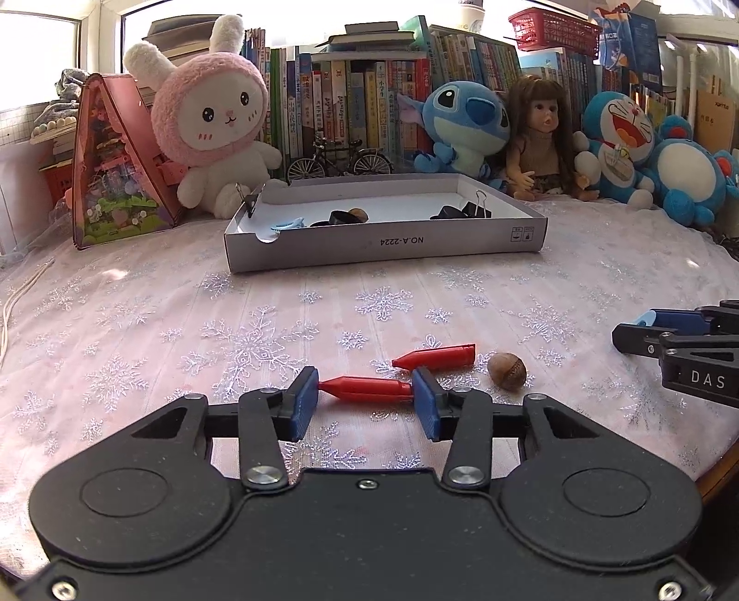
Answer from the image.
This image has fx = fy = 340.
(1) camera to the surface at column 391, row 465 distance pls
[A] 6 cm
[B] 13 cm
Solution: [B] 13 cm
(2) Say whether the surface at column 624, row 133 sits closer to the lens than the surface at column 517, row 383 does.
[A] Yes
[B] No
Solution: [B] No
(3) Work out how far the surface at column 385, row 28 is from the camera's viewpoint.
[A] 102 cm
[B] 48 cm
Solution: [B] 48 cm
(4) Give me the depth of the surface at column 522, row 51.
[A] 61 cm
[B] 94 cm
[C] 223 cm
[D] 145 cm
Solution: [A] 61 cm
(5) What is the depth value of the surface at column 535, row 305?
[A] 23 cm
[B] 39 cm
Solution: [A] 23 cm
